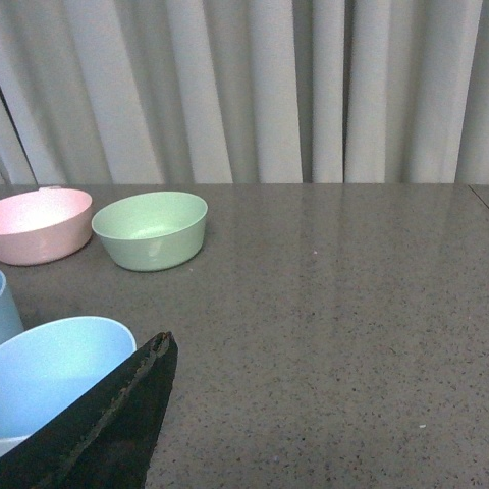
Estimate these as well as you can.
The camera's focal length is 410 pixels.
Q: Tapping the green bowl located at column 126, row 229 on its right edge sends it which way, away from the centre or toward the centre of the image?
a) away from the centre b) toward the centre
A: a
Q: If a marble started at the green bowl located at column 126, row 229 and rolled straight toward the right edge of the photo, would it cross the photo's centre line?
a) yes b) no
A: a
